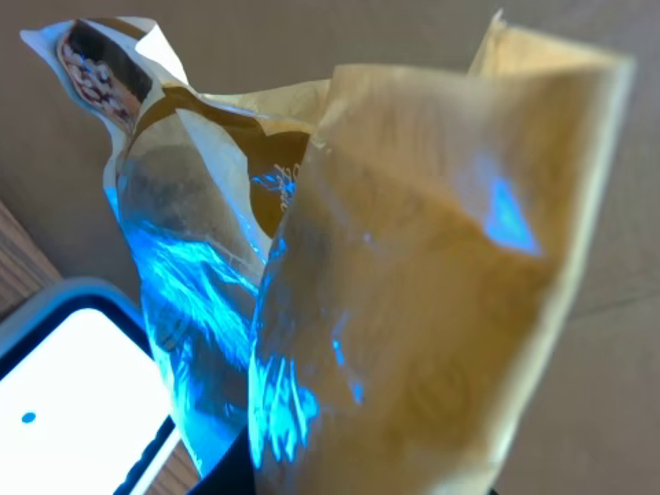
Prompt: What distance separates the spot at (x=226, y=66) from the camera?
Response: approx. 21.7 centimeters

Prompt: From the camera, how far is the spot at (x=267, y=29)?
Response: approx. 20.6 centimeters

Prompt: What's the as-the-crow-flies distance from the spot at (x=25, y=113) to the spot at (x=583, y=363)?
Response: approx. 33.6 centimeters

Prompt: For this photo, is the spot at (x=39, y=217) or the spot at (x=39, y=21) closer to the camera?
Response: the spot at (x=39, y=21)

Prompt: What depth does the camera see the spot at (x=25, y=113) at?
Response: approx. 25.3 centimeters

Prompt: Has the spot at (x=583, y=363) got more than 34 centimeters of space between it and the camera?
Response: no

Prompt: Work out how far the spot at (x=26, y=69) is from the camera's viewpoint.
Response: approx. 24.2 centimeters

